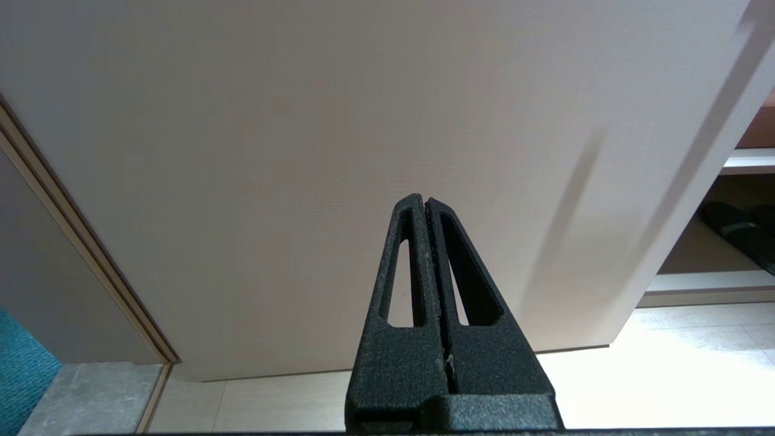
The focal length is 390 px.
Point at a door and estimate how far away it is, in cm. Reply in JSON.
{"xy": [339, 120], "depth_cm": 49.1}
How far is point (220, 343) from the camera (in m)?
0.767
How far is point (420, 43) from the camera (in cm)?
44.1
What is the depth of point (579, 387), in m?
0.845
